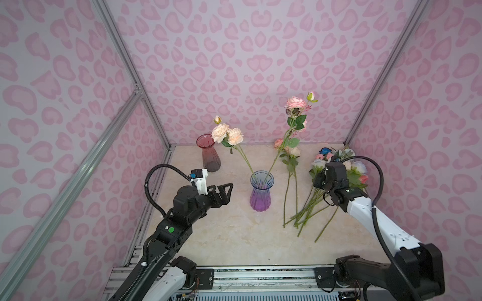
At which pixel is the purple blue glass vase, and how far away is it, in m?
(262, 181), 0.827 m
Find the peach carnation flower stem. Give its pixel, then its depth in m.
(230, 138), 0.708 m
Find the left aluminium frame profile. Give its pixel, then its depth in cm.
(139, 95), 90.7 cm
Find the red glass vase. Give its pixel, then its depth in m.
(211, 160), 1.035 m
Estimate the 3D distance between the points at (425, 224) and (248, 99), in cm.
95.6
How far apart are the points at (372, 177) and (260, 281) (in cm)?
79.5
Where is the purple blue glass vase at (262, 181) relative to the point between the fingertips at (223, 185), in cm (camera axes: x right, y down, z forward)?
16.1, -0.7, 9.8
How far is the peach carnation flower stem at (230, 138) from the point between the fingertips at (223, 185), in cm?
18.6
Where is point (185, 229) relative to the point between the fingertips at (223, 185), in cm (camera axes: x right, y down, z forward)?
-8.1, 9.6, -20.1
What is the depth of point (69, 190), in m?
0.563
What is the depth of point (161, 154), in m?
1.202
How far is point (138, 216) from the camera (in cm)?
96.7
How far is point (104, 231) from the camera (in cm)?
74.3
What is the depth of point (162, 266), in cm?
48.4
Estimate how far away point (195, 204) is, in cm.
54.7
